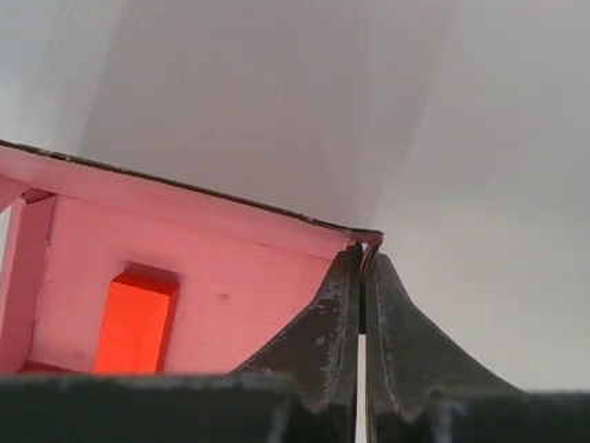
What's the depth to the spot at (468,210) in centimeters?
25.0 cm.

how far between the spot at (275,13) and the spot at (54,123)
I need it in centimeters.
10.6 cm.

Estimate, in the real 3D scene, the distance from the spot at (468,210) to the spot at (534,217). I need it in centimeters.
2.9 cm.

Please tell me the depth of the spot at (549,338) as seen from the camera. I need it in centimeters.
24.7 cm.

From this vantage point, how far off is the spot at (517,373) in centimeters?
24.9 cm.

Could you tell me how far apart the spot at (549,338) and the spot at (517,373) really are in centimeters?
2.0 cm.

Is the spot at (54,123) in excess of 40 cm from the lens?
Nope.

